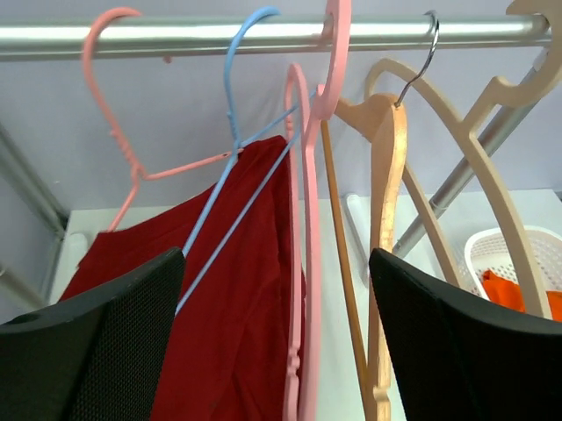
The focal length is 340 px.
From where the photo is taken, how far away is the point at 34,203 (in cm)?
58.2

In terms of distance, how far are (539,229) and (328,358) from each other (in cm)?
47.8

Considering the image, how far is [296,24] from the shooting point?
19.5cm

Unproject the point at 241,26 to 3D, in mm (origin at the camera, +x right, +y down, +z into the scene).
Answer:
(-23, -103, 187)

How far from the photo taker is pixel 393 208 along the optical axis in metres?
0.268

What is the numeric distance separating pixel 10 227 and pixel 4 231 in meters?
0.015

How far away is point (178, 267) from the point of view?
142 mm

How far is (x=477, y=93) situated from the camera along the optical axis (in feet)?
1.822

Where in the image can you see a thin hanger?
(112, 123)

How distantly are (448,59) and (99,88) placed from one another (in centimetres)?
49.1

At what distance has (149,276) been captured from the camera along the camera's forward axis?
0.111 m

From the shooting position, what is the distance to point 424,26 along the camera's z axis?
21.1 cm

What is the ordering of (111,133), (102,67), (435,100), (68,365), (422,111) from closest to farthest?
(68,365) → (435,100) → (102,67) → (111,133) → (422,111)

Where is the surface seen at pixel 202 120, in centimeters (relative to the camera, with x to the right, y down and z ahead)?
(-12.3, -14.3, 52.4)

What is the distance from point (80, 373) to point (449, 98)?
0.618 metres

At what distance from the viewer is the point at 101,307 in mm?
83

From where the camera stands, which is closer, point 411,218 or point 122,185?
point 122,185

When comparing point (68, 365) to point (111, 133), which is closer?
point (68, 365)
